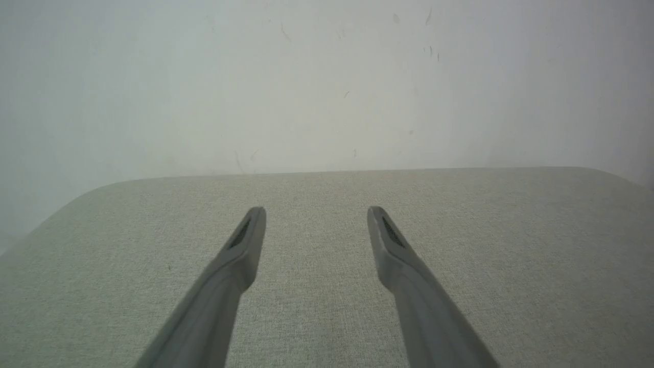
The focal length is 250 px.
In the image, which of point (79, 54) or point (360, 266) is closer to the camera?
point (360, 266)

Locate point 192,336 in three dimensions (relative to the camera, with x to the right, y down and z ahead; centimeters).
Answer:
(-3.0, 3.6, 5.6)

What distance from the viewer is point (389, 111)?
0.550 m

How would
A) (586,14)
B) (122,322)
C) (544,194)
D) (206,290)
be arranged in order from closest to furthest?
(206,290) → (122,322) → (544,194) → (586,14)

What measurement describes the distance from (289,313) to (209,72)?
45.2 cm

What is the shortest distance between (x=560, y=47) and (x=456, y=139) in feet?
0.921

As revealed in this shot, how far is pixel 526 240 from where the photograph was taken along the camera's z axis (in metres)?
0.260

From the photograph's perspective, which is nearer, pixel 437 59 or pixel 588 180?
pixel 588 180

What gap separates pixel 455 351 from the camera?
0.051 metres

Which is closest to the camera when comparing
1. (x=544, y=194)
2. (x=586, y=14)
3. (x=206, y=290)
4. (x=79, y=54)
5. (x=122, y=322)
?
(x=206, y=290)

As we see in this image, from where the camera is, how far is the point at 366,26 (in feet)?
1.510

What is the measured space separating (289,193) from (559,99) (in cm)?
67.2

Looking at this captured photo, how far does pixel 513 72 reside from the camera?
533mm

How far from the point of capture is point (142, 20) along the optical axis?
416mm

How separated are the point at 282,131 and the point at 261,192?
21.0 cm

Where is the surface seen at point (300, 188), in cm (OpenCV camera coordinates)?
(-3.8, 1.8, 37.7)

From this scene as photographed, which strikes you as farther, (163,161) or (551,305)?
(163,161)

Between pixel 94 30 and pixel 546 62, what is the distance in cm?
88.9

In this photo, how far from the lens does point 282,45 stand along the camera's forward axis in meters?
0.462

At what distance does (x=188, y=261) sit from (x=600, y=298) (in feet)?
1.243

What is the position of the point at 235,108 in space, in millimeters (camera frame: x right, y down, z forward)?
(-183, -140, 510)

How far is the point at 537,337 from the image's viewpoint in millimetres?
183

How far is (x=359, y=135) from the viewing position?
22.45 inches
